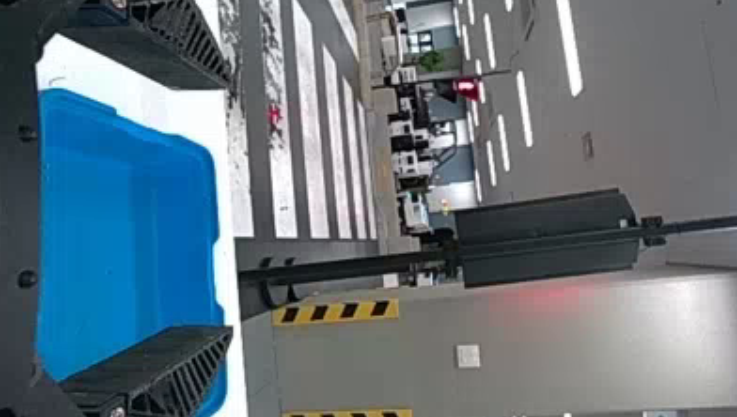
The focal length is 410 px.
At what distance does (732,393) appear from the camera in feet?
6.724

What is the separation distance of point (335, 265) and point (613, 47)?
10.354 feet

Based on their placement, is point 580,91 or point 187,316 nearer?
point 187,316

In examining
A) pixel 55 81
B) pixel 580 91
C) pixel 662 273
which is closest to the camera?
pixel 55 81

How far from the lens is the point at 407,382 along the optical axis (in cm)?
237.4

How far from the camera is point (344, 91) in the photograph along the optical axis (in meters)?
5.526

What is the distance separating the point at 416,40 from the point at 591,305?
256.98 inches

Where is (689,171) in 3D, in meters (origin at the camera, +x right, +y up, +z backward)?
(2.056, 0.236, -2.523)

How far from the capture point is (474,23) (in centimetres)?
698.4

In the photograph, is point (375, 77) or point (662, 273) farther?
point (375, 77)

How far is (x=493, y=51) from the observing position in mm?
6923

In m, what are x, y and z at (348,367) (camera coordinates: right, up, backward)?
(-0.116, -0.949, -2.448)

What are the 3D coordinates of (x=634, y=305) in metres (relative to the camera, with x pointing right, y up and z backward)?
(1.457, -0.531, -2.175)

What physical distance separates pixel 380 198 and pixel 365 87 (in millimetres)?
1973

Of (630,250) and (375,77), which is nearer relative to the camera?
(630,250)

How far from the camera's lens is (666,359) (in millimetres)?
2121

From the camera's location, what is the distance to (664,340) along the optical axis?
2.131m

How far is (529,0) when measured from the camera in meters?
5.378

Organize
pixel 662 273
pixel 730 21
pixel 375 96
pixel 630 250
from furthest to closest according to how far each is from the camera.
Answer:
pixel 375 96, pixel 662 273, pixel 730 21, pixel 630 250

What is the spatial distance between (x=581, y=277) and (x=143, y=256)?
245.3 cm

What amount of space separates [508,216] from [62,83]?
5.231 ft

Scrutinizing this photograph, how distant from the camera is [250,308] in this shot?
2.320m

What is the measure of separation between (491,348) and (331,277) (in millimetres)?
1111
